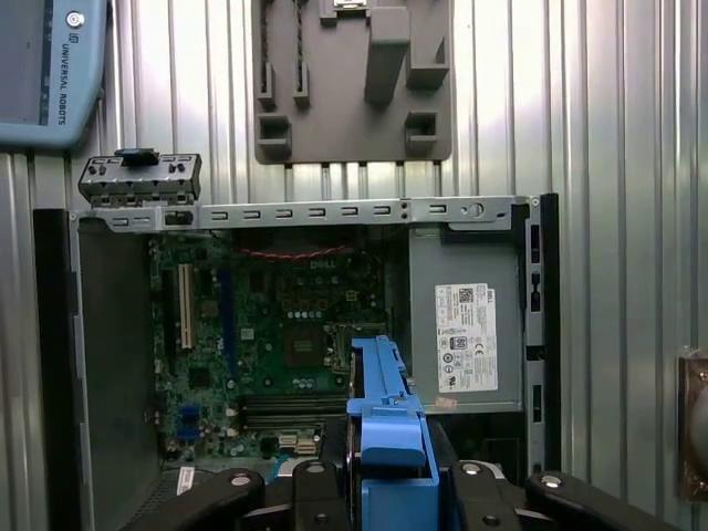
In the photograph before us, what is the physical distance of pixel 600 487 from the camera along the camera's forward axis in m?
0.476

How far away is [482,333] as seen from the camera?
312mm

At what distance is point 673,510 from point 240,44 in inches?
27.15

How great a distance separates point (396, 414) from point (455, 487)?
36 millimetres

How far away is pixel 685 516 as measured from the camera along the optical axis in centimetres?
47.7

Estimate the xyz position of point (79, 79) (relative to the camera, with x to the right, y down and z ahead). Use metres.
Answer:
(-0.271, -0.190, 0.427)

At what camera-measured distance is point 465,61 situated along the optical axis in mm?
462

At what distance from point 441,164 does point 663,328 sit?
29.8 centimetres

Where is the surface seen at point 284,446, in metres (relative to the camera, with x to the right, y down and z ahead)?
(-0.072, 0.181, 0.452)

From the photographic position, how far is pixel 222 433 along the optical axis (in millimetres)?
451

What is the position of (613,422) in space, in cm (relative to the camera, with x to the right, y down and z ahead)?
(28.3, 16.4, 47.3)

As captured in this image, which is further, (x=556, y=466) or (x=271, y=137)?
(x=271, y=137)

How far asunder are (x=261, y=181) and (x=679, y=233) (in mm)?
452

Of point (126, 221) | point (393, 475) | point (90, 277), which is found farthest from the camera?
point (90, 277)

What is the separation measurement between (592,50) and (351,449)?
51.0 centimetres

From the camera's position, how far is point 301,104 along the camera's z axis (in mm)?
449

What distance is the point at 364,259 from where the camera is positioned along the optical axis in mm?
450

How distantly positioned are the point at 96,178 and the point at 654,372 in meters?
0.571

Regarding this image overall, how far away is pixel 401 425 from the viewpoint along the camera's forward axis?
0.128 metres

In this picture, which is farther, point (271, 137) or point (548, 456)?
point (271, 137)

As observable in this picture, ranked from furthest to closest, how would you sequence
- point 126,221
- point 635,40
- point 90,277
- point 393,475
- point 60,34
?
point 635,40 > point 60,34 > point 90,277 > point 126,221 > point 393,475

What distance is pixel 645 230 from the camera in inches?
18.33
